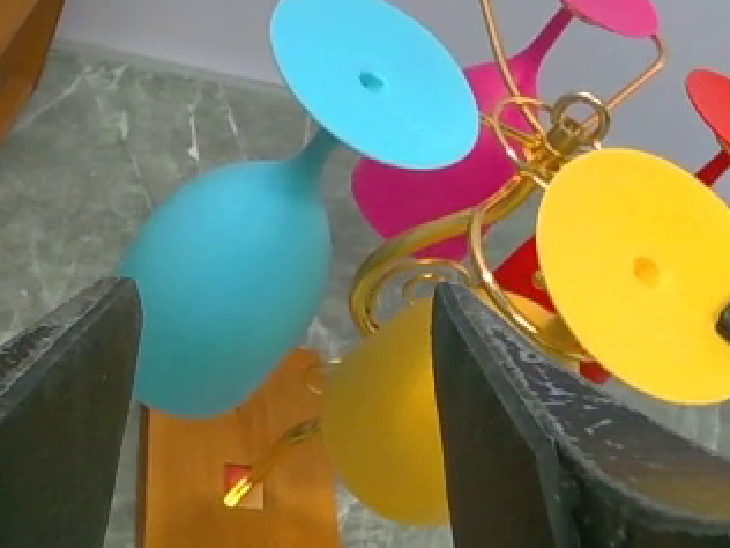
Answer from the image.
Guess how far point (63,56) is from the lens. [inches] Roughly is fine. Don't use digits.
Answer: Twenty-eight inches
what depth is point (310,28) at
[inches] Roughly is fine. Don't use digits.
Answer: Eleven inches
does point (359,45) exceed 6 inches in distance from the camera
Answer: Yes
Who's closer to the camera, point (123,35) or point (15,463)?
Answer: Point (15,463)
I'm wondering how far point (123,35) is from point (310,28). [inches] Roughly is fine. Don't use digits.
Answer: Twenty-one inches
